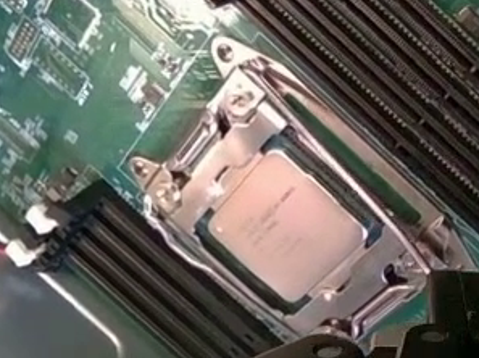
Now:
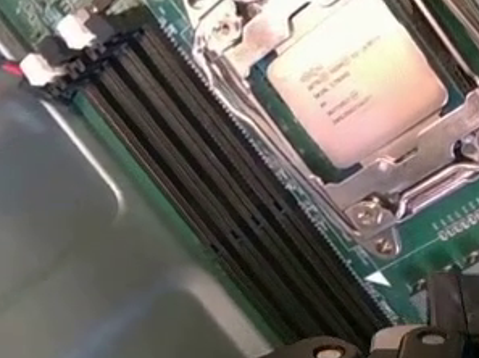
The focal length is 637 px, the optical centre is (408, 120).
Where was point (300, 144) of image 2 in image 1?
[253, 285]
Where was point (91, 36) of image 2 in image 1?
[55, 220]
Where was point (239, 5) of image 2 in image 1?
[173, 173]
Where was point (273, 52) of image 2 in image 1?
[210, 209]
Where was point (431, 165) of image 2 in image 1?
[369, 290]
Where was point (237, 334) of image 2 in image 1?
out of view
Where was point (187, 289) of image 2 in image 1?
out of view
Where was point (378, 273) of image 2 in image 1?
out of view
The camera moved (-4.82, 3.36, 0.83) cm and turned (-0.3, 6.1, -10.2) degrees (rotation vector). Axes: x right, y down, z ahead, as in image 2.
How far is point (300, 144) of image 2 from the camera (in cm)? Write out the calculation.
Same point in image 1: (253, 285)
Lens distortion: small
Corrected for the turn = (253, 285) rotated by (0.3, -6.1, 10.2) degrees = (152, 250)
Parallax in x = 152 − 300 = -148 px
Pixels from centre = 152 − 408 = -256 px
Depth = (focal length × move right − pixels from centre × move ahead) / parallax = (637 × (-4.82) − (-256) × 0.83) / (-148) = (-3070.34 − (-212.48)) / (-148) = -2857.86 / (-148) = 19.3 cm
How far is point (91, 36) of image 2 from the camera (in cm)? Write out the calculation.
Same point in image 1: (55, 220)
Lens distortion: small
Corrected for the turn = (55, 220) rotated by (0.3, -6.1, 10.2) degrees = (-52, 149)
Parallax in x = -52 − 91 = -143 px
Pixels from centre = -52 − 408 = -460 px
Depth = (focal length × move right − pixels from centre × move ahead) / parallax = (637 × (-4.82) − (-460) × 0.83) / (-143) = (-3070.34 − (-381.8)) / (-143) = -2688.54 / (-143) = 18.8 cm
